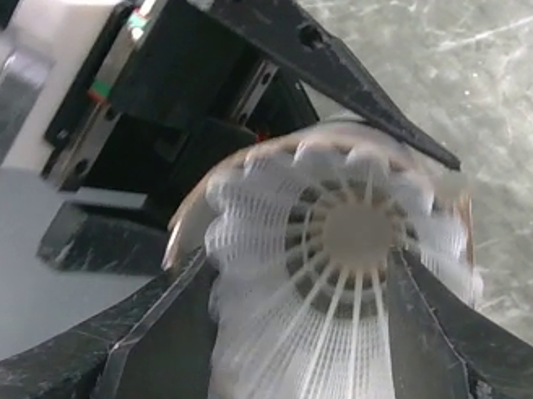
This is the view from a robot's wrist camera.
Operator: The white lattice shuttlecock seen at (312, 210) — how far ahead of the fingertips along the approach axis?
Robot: 1.3 centimetres.
